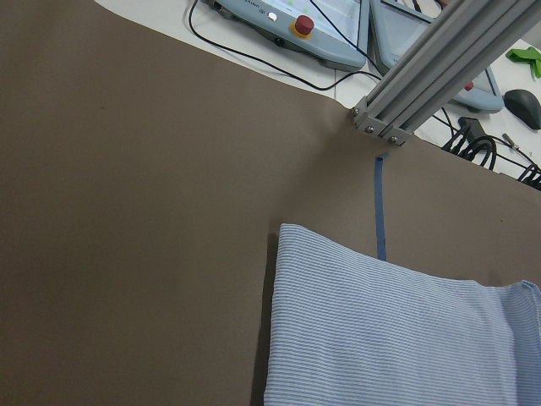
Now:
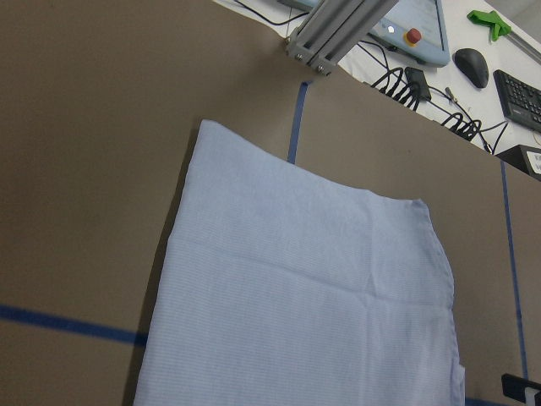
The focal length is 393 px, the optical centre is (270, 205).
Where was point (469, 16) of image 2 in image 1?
[508, 55]
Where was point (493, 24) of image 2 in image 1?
[533, 61]
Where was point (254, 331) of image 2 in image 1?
out of view
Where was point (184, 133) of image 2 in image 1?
[261, 242]
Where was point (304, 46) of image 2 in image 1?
[376, 117]
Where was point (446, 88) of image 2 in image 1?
[504, 134]
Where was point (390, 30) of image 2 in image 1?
hidden
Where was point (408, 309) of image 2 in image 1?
out of view
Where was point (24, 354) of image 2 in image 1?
out of view
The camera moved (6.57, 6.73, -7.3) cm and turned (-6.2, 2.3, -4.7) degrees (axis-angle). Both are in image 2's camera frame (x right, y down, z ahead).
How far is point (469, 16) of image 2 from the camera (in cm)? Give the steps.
Match in image 1: (508, 55)
Lens distortion: small
With the camera's turn undone = (508, 55) rotated by (6.2, -2.3, 4.7) degrees = (510, 29)
Shift in x = 510 - 469 = 41 px
Pixels from centre = 510 - 270 = 240 px
Depth = (focal length * move right - pixels from centre * move ahead) / shift = (393 * 6.57 - 240 * (-7.3)) / 41 = (2582.01 - (-1752)) / 41 = 4334.01 / 41 = 105.7 cm
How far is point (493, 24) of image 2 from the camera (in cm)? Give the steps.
Match in image 1: (533, 61)
Lens distortion: small
With the camera's turn undone = (533, 61) rotated by (6.2, -2.3, 4.7) degrees = (534, 38)
Shift in x = 534 - 493 = 41 px
Pixels from centre = 534 - 270 = 264 px
Depth = (focal length * move right - pixels from centre * move ahead) / shift = (393 * 6.57 - 264 * (-7.3)) / 41 = (2582.01 - (-1927.2)) / 41 = 4509.21 / 41 = 110.0 cm
